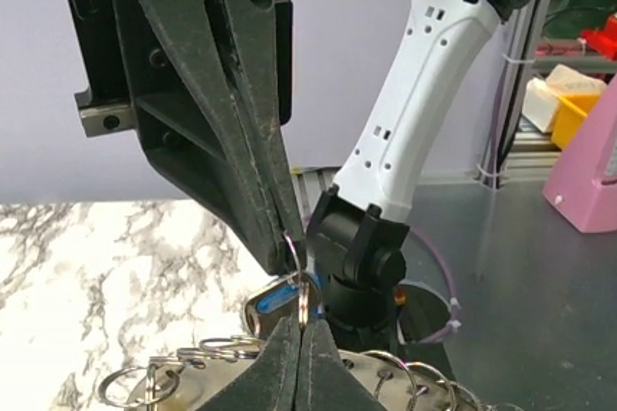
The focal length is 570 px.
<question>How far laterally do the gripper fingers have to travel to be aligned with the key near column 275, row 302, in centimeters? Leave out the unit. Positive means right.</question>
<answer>-1.0</answer>
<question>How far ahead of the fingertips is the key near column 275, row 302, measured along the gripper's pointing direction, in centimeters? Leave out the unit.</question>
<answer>1.9</answer>
